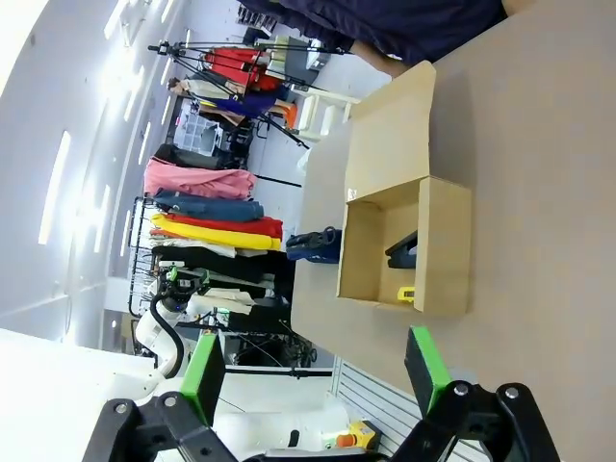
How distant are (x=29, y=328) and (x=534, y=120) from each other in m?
3.63

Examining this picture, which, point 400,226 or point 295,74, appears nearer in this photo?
point 400,226

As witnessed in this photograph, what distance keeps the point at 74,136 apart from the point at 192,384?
3.99m

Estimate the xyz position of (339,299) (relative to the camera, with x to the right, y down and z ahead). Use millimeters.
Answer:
(72, 145, 803)

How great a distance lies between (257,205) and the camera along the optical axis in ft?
6.87

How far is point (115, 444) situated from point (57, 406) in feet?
5.49

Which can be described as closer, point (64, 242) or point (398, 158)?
point (398, 158)

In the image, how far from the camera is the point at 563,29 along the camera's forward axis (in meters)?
0.31

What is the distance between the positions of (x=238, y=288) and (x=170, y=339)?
1.16 meters

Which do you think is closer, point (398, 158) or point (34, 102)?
point (398, 158)

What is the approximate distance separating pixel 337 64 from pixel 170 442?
3533 mm

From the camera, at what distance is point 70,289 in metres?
3.66

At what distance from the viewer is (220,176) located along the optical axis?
2.12 metres

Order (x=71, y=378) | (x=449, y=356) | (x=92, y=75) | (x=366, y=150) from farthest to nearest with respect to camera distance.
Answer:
(x=92, y=75)
(x=71, y=378)
(x=366, y=150)
(x=449, y=356)

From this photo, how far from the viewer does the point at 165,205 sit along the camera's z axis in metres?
1.95

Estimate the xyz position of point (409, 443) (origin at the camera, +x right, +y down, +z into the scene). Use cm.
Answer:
(2.7, 5.4, 7.9)

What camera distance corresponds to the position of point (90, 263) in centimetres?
450.5

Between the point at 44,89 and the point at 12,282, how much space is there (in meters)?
1.57

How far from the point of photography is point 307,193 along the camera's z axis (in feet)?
3.60

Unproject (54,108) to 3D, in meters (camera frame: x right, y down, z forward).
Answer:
(-2.241, -1.140, 2.343)

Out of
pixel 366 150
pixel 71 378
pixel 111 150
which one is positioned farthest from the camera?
pixel 111 150

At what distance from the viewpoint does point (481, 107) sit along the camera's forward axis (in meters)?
0.46

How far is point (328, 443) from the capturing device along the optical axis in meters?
0.83
